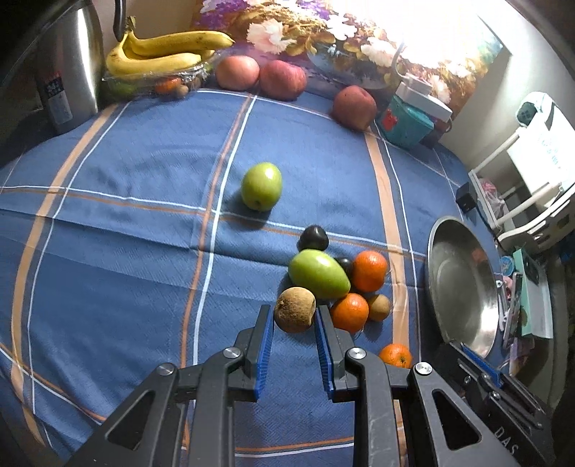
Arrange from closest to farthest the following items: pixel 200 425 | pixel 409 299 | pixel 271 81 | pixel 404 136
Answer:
pixel 200 425, pixel 409 299, pixel 271 81, pixel 404 136

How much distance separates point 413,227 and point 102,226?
1.229ft

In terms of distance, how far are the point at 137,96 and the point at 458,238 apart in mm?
577

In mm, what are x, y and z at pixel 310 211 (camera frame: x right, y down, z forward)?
(21, -44, 230)

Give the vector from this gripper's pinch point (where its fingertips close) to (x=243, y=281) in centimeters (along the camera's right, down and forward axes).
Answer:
(-4.0, -1.1, 5.3)

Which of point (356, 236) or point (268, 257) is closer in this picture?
point (268, 257)

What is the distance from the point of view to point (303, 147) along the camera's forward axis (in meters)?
0.27

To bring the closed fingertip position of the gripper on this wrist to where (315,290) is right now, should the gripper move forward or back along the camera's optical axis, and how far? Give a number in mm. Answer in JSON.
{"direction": "forward", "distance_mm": 43}

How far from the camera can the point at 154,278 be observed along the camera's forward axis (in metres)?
0.16

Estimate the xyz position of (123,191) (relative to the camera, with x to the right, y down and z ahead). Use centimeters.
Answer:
(-17.4, -6.4, 17.4)

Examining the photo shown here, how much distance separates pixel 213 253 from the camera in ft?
0.60

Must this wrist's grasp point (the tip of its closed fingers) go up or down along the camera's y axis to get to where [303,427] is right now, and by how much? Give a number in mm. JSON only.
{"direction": "down", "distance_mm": 116}

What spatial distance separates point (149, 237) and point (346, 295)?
18.0cm

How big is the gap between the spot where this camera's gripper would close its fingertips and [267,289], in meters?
0.06

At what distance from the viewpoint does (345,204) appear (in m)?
0.25

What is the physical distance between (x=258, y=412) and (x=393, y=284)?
190 millimetres

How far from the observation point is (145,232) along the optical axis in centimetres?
16.9

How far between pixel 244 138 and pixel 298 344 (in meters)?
0.24

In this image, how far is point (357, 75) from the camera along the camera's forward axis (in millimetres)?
306

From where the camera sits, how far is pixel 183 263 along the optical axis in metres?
0.17

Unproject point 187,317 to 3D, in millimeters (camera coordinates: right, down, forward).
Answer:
(-82, 52, 158)

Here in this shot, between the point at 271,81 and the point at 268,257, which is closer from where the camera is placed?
the point at 268,257

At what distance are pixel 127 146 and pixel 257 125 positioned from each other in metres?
0.17

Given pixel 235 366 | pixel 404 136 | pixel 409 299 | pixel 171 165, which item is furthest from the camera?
pixel 404 136

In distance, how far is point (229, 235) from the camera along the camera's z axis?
193mm

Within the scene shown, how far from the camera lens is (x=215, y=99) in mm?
260

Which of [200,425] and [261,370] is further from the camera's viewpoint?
[261,370]
